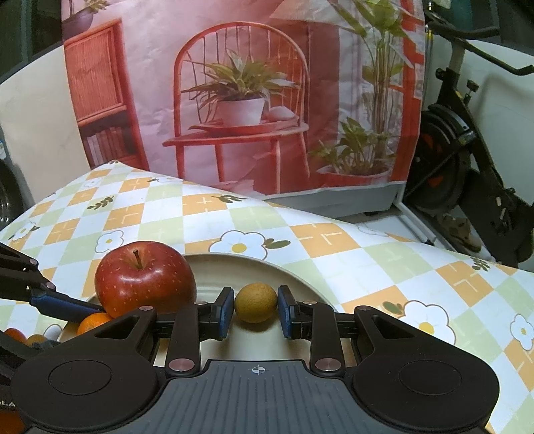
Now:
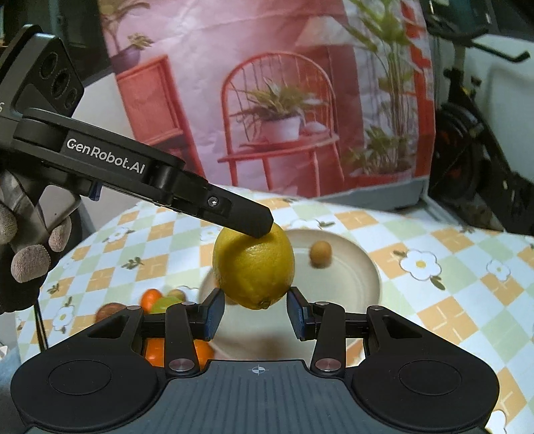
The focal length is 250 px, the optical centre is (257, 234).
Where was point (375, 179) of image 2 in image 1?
[346, 179]
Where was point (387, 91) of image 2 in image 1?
[371, 82]
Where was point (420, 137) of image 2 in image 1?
[402, 138]
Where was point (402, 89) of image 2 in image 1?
[388, 82]
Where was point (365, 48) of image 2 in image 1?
[353, 31]
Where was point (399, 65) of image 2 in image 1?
[389, 55]
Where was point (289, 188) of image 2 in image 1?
[244, 181]
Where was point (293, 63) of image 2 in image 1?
[265, 36]
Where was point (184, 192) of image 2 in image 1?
moved
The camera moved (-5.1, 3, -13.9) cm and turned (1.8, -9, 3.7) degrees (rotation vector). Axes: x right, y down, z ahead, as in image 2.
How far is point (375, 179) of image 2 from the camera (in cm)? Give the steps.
Match in image 1: (346, 179)
Lens distortion: too large to triangulate
Depth by eye ≈ 99.6 cm
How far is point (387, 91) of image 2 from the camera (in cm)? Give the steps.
Match in image 1: (371, 82)
Lens distortion: too large to triangulate
Depth by eye ≈ 77.6 cm
